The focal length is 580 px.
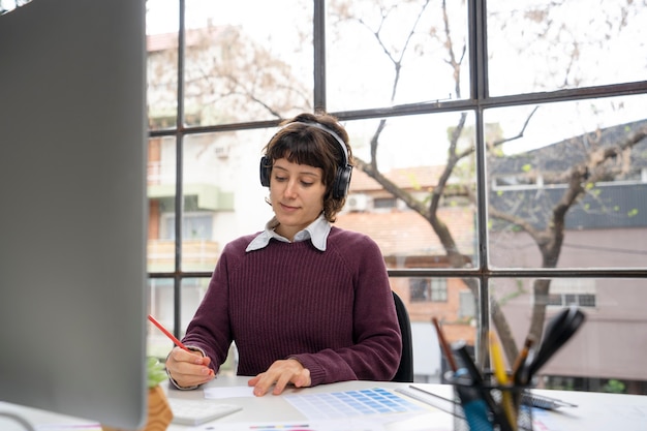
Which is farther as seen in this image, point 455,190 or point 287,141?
point 455,190

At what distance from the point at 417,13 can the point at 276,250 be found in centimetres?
126

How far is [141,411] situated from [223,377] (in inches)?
31.1

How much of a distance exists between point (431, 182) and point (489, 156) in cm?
25

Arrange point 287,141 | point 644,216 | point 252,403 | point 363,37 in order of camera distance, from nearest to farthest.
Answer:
1. point 252,403
2. point 287,141
3. point 644,216
4. point 363,37

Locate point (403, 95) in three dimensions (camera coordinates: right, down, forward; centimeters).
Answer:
(32, -48, 231)

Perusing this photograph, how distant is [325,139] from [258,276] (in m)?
0.41

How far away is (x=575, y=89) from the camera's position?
2.05 meters

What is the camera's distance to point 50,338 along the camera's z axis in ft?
1.82

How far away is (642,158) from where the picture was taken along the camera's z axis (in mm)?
2023

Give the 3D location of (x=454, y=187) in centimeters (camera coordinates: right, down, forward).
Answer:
(51, -11, 226)

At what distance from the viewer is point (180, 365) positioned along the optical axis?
111 centimetres

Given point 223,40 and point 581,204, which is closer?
point 581,204

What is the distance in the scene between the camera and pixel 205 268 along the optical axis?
102 inches

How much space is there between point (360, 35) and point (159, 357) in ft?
5.35

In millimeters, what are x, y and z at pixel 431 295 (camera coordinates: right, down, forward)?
(423, 312, 2266)

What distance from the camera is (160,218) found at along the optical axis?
2.67 metres

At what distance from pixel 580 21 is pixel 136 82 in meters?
2.02

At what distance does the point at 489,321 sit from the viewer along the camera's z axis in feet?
7.15

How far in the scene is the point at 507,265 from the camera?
7.06 ft

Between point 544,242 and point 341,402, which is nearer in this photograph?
point 341,402

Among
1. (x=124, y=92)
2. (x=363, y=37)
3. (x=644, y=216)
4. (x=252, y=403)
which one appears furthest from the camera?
(x=363, y=37)

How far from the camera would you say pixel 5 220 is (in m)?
0.61
